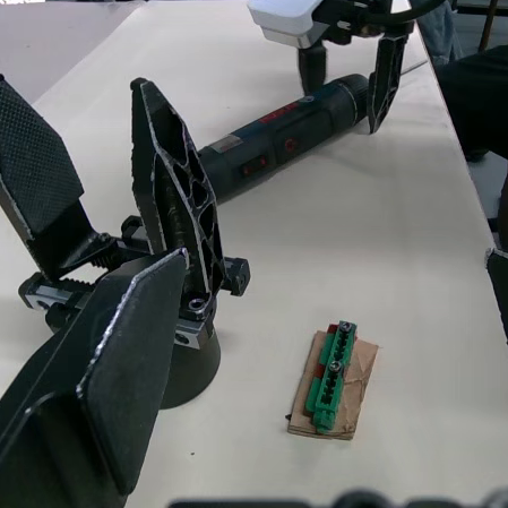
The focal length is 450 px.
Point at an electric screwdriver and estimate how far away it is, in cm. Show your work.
Pixel: (254, 151)
Edge pixels: (276, 110), (300, 154)
Apparent size = √((300 - 276)² + (154 - 110)²) = 50 px
True size ≈ 3.4 cm
Distance = focal length · true size / apparent size = 450 · 3.4 / 50 = 30.6 cm
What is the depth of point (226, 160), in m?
0.277
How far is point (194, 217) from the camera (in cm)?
13.3
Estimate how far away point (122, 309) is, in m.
0.069
